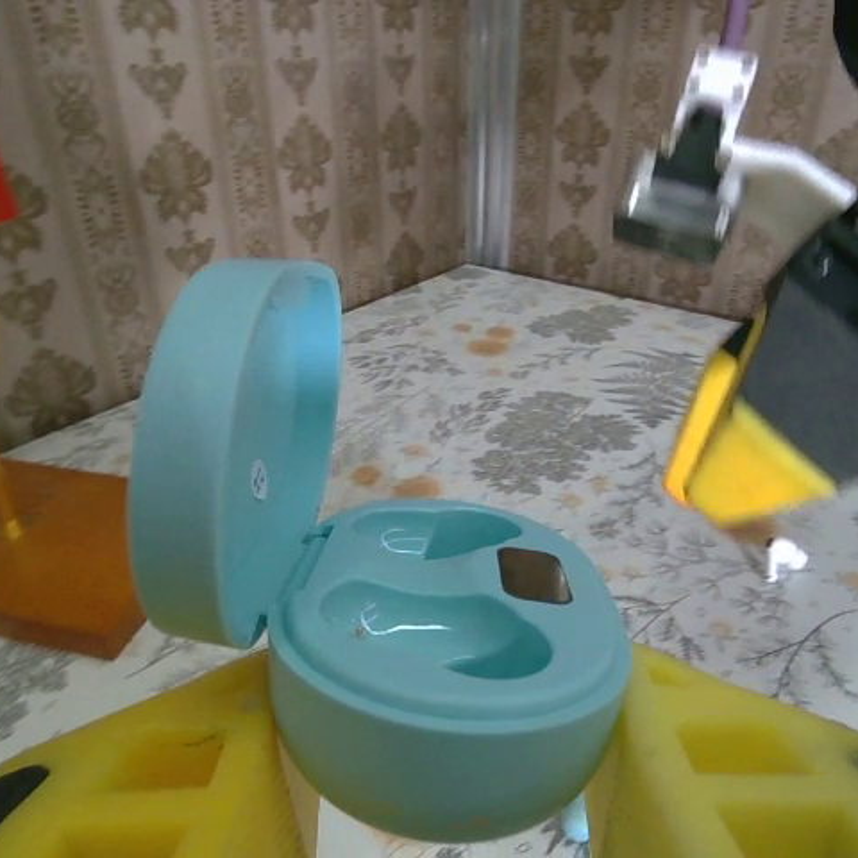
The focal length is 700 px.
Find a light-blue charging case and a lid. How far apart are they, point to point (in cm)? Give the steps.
Light-blue charging case: at (415, 724), depth ≈ 5.9 cm
Lid: at (240, 356), depth ≈ 5.8 cm
Difference in the image plane ≈ 3.4 cm
Depth difference = 5.9 − 5.8 = 0.1 cm
Total distance = √(difference in the image plane² + depth difference²) = √(3.4² + 0.1²) = 3.4 cm
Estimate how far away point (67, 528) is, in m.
0.39
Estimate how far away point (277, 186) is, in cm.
64.1
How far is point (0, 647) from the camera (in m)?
0.34
